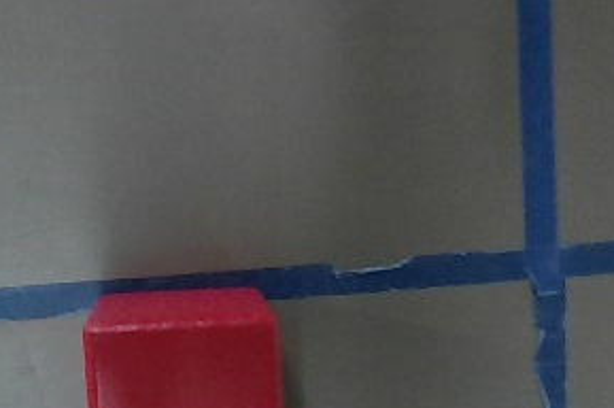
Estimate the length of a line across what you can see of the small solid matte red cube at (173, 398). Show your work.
Physical span ≈ 4.8 cm
Endpoints: (89, 403), (280, 392)
Apparent span = √((280 − 89)² + (403 − 392)²) = 191 px
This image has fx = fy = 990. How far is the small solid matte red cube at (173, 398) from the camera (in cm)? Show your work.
Depth = focal length × physical span ÷ apparent span = 990 × 4.8 ÷ 191 = 24.9 cm
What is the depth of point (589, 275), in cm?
29.3
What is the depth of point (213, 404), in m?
0.25
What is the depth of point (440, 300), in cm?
29.3
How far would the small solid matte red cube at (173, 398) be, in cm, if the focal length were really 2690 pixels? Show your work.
Depth = focal length × physical span ÷ apparent span = 2690 × 4.8 ÷ 191 = 67.6 cm
